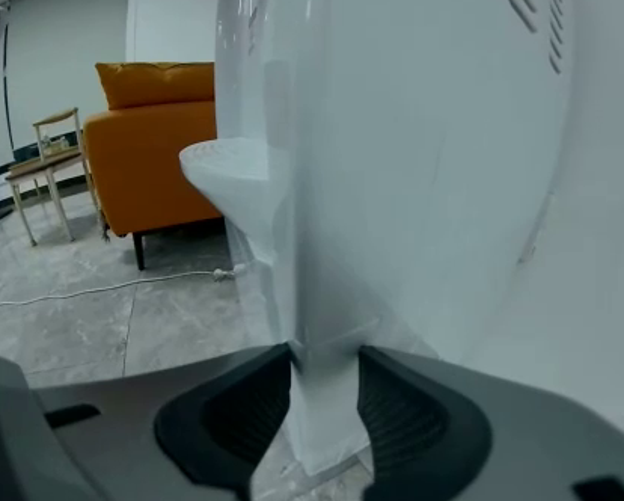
Input: the depth at pixel (171, 162), in inches?
Output: 24.5
Input: Check whether the camera can see an orange sofa. Return a boolean.
Output: True
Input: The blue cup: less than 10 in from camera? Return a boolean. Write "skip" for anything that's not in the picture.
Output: skip
